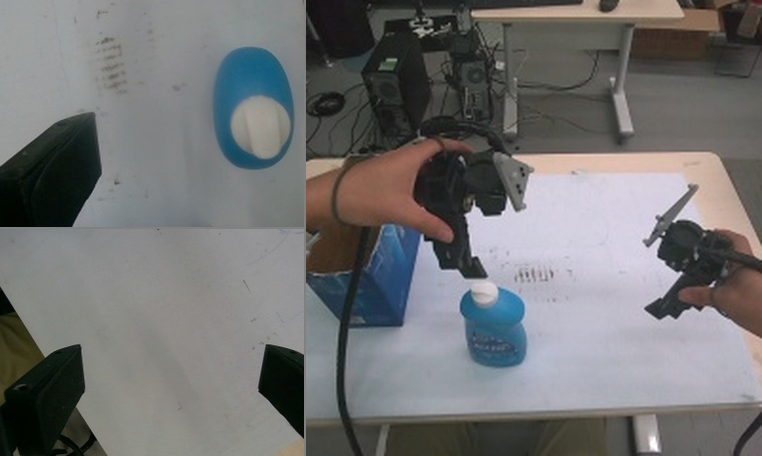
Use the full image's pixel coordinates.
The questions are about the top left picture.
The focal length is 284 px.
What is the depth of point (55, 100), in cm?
36.2
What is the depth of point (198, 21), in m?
0.34
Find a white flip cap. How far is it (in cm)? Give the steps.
Location: (259, 127)
Edge pixels: (234, 112), (287, 138)
Span in the image = sqrt((287 - 234)^2 + (138 - 112)^2) = 59 px
Physical span: about 3.2 cm
Distance = focal length * physical span / span in the image = 284 * 3.2 / 59 = 15.4 cm
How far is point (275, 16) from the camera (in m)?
0.33
